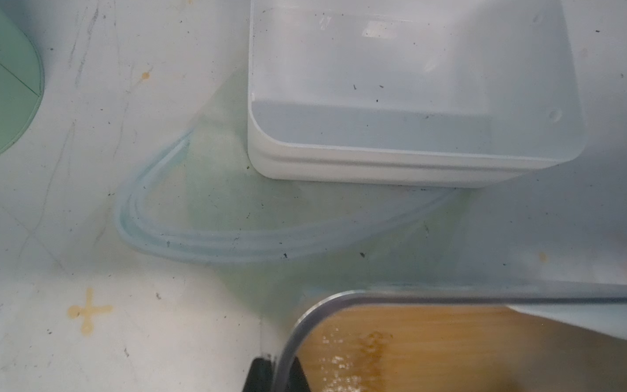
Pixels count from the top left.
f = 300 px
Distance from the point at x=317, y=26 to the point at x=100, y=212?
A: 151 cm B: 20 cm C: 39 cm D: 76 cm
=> B: 20 cm
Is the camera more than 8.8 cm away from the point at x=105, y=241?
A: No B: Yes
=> B: Yes
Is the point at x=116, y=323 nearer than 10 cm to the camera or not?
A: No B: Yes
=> A: No
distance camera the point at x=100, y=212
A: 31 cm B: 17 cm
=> B: 17 cm
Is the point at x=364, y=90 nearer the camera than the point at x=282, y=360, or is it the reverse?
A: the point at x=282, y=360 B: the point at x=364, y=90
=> A: the point at x=282, y=360
